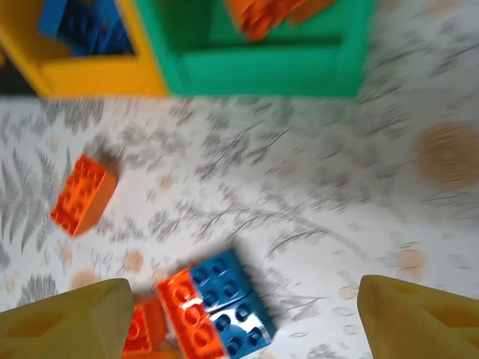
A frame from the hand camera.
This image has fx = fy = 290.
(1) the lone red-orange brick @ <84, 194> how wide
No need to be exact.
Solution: approximately 4 centimeters
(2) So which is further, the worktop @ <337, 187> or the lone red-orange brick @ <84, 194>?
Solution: the lone red-orange brick
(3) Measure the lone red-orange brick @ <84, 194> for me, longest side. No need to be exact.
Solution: approximately 6 centimeters
